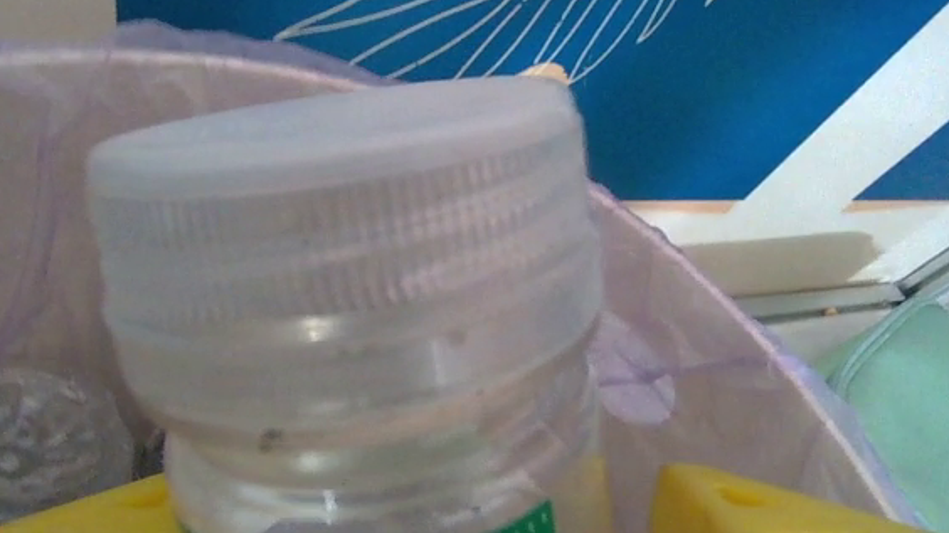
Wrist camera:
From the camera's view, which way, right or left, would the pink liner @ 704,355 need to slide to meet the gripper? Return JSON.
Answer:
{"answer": "left"}
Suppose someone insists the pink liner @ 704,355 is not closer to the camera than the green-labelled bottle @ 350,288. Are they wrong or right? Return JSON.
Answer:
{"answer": "right"}
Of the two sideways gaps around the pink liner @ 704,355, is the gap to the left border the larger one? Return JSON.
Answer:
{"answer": "yes"}
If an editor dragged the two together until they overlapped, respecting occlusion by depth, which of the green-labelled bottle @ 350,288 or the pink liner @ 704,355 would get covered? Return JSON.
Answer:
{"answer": "the pink liner"}
